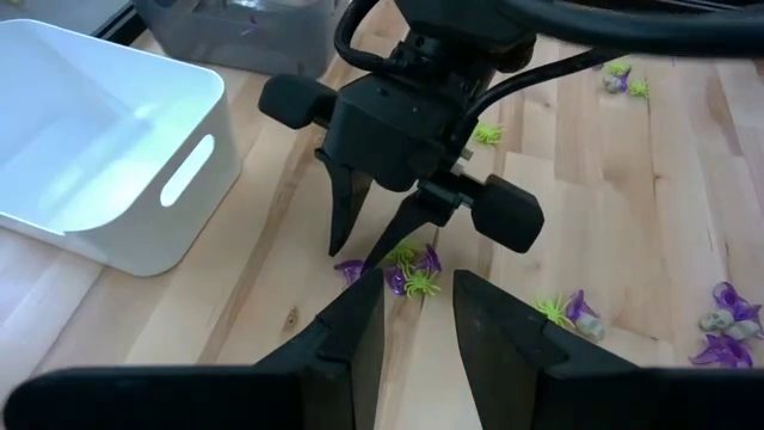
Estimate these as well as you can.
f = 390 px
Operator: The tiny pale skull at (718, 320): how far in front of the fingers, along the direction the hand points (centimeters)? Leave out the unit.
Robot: 13.4
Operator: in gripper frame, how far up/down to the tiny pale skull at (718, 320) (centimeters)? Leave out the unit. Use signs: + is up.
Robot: -10.5
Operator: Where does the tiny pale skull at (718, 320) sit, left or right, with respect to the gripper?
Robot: right
